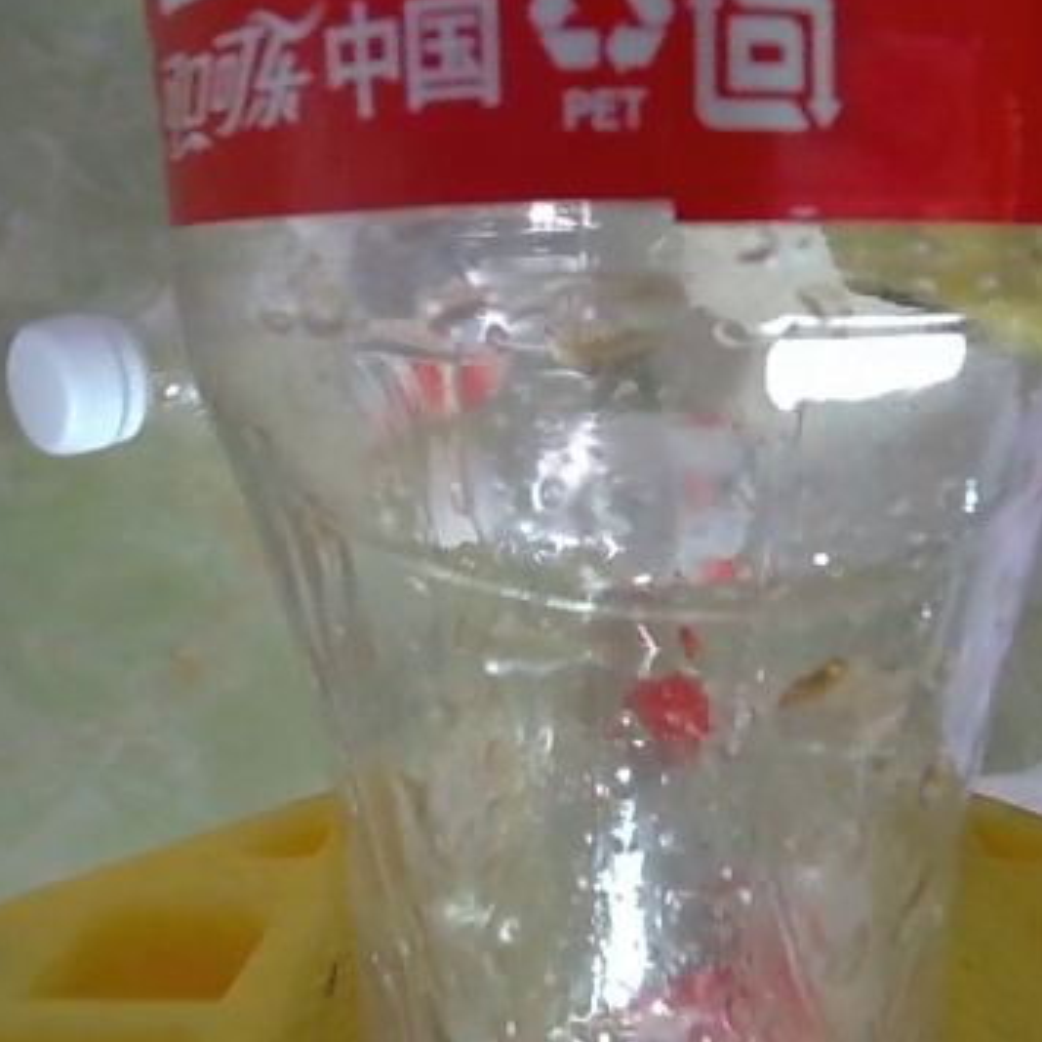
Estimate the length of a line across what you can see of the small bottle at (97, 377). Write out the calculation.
Real size ≈ 3.2 cm
Edge pixels: (76, 313), (120, 443)
Apparent size = √((120 − 76)² + (443 − 313)²) = 137 px
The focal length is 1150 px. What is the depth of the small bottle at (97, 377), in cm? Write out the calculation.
Distance from the camera = focal length × real size / apparent size = 1150 × 3.2 / 137 = 26.9 cm
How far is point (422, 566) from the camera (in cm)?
6.2
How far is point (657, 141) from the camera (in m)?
0.057
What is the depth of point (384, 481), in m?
0.062
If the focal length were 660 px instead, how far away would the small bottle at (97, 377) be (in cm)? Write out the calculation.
Distance from the camera = focal length × real size / apparent size = 660 × 3.2 / 137 = 15.4 cm
